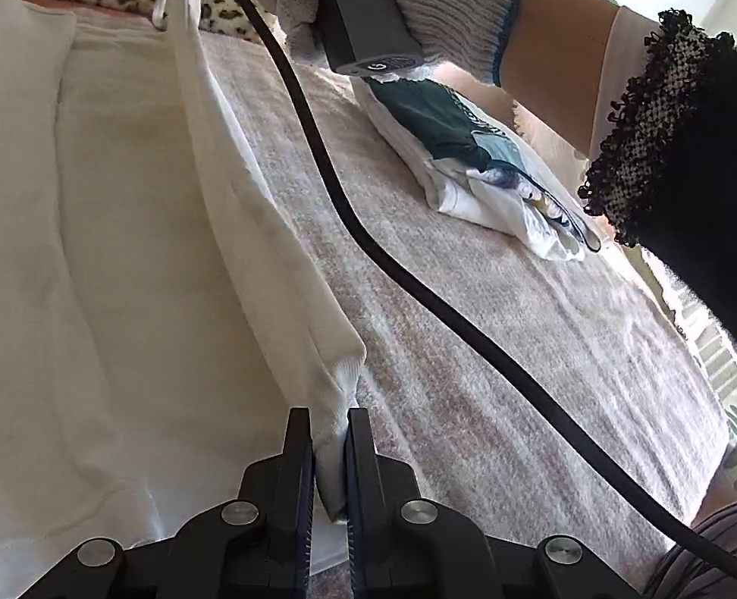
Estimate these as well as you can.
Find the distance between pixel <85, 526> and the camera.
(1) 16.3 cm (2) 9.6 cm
(2)
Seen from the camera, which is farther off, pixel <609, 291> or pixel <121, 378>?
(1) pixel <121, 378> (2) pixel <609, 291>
(2)
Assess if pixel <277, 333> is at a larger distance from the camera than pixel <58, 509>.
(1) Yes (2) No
(1)
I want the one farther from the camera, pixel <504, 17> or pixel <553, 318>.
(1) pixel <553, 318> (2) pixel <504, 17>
(1)
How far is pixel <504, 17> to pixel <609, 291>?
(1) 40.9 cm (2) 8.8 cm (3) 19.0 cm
(1)
